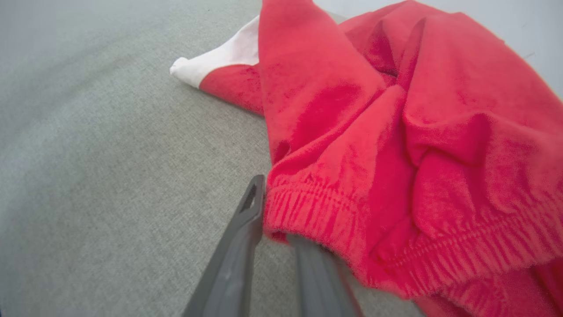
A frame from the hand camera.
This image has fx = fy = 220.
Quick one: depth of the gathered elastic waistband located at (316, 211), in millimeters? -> 70 mm
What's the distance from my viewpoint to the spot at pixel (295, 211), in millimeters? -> 72 mm
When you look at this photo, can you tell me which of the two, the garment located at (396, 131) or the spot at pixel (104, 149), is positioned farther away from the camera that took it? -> the spot at pixel (104, 149)
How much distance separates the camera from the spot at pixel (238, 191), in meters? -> 0.121 m
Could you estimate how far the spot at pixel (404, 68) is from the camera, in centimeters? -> 11.4 cm
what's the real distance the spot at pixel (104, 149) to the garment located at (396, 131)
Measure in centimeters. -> 16.9 cm
